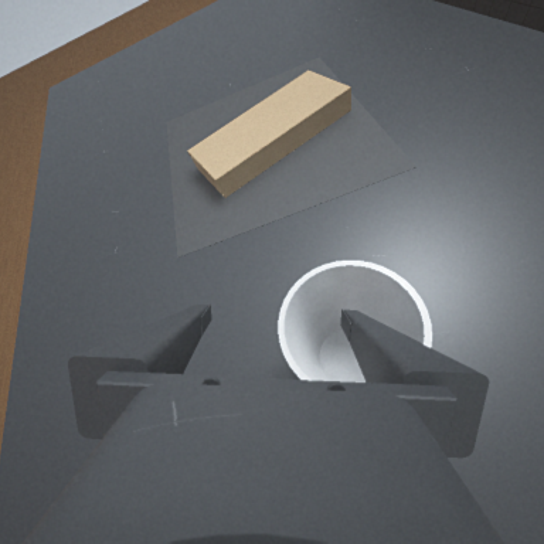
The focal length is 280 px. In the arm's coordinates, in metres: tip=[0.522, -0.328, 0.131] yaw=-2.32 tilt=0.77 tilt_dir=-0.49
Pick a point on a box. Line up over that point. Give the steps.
Box: at (271, 131)
Going straight down, the gripper lands at: (298, 349)
Gap right in the picture ≈ -0.025 m
Gap up in the picture ≈ 0.246 m
Picture right, in the arm's axes = (cos(yaw), sin(yaw)) = (cos(-2.32), sin(-2.32)) = (-0.681, -0.732)
Picture up, in the arm's axes = (-sin(yaw), cos(yaw)) = (0.732, -0.681)
Move = gap right · picture right + gap up · picture up = -0.025 · (-0.681, -0.732) + 0.246 · (0.732, -0.681) = (0.197, -0.149) m
Target = tip + move = (0.522, -0.328) + (0.197, -0.149) = (0.719, -0.477) m
Length of the move = √(0.197² + (-0.149)²) = 0.247 m
Lined up before the move (within 0.02 m)? 0.247 ≥ 0.02, so no
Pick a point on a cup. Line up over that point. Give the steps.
Cup: at (322, 316)
Going straight down, the gripper lands at: (298, 349)
Gap right in the picture ≈ 0.022 m
Gap up in the picture ≈ 0.013 m
Picture right, in the arm's axes = (cos(yaw), sin(yaw)) = (cos(-2.32), sin(-2.32)) = (-0.681, -0.732)
Picture up, in the arm's axes = (-sin(yaw), cos(yaw)) = (0.732, -0.681)
Move = gap right · picture right + gap up · picture up = 0.022 · (-0.681, -0.732) + 0.013 · (0.732, -0.681) = (-0.005, -0.025) m
Target = tip + move = (0.522, -0.328) + (-0.005, -0.025) = (0.517, -0.353) m
Length of the move = √((-0.005)² + (-0.025)²) = 0.025 m
Lined up before the move (within 0.02 m)? 0.025 ≥ 0.02, so no
